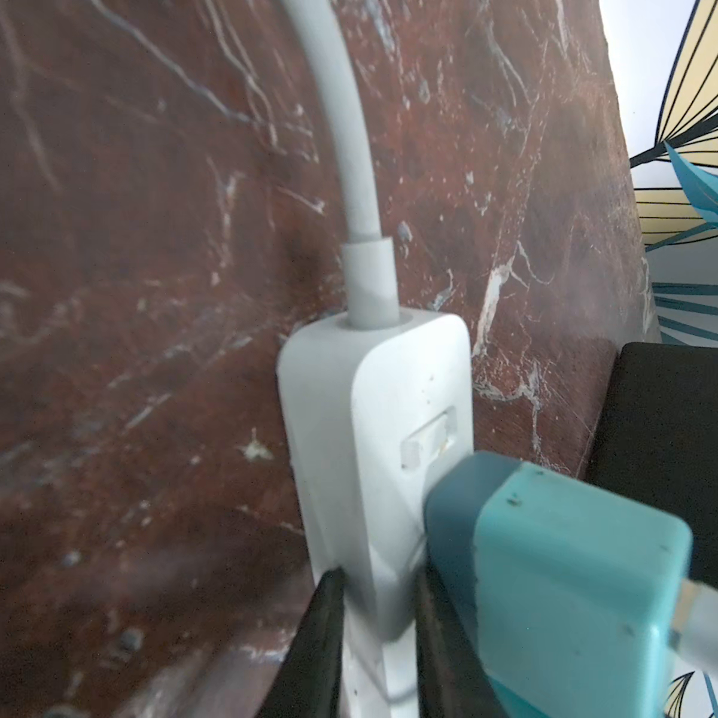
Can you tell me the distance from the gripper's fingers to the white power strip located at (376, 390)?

Close to 4.9 cm.

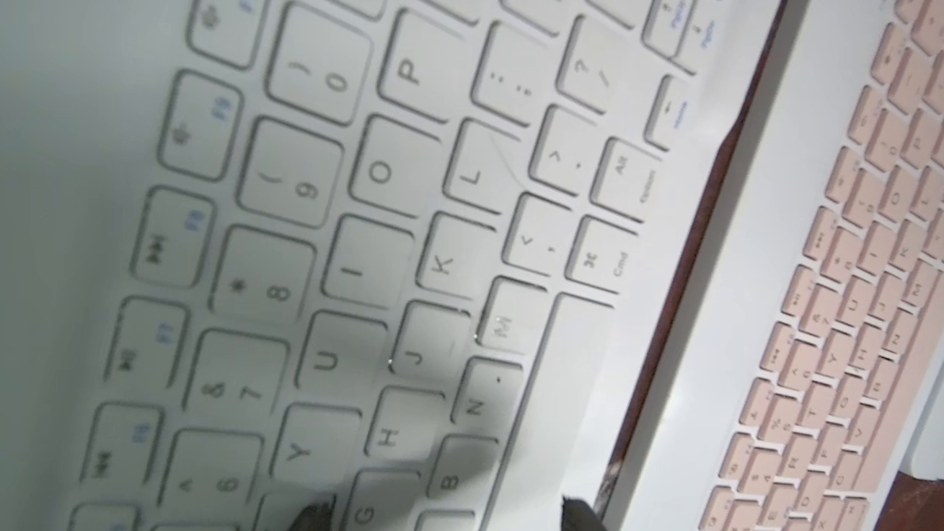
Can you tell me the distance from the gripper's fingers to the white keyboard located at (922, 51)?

Close to 16.1 cm.

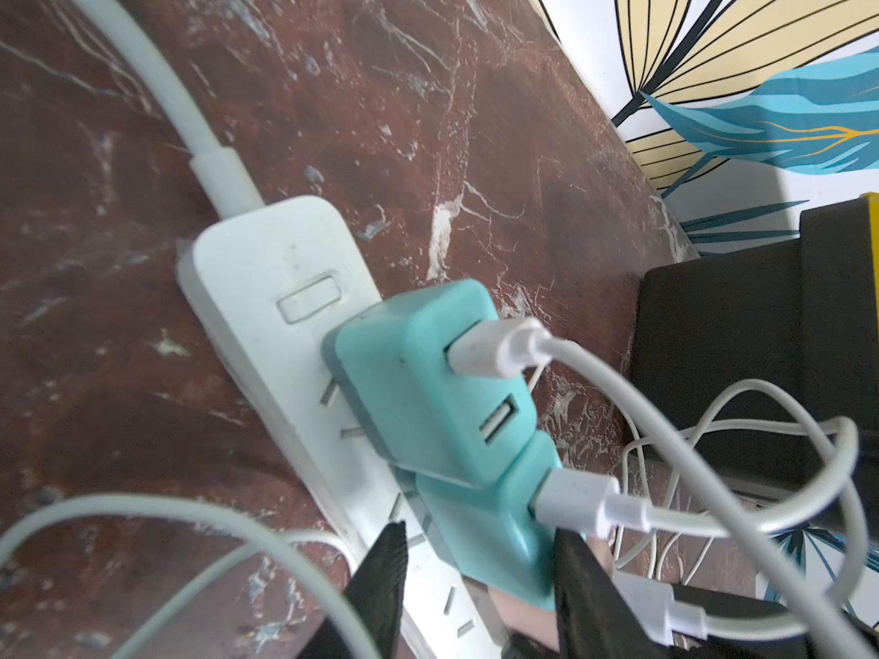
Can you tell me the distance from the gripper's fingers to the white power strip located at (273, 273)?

Close to 8.2 cm.

